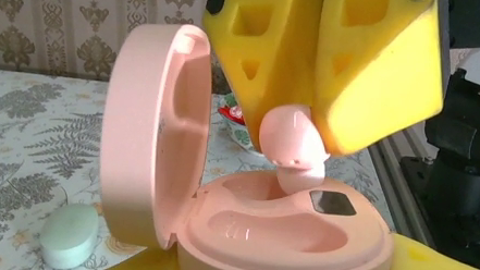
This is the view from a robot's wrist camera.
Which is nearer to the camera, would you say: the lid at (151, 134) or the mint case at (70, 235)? the lid
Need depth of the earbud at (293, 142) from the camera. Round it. 9 cm
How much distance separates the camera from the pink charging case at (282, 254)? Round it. 6 cm
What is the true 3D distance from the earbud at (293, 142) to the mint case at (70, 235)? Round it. 32 cm
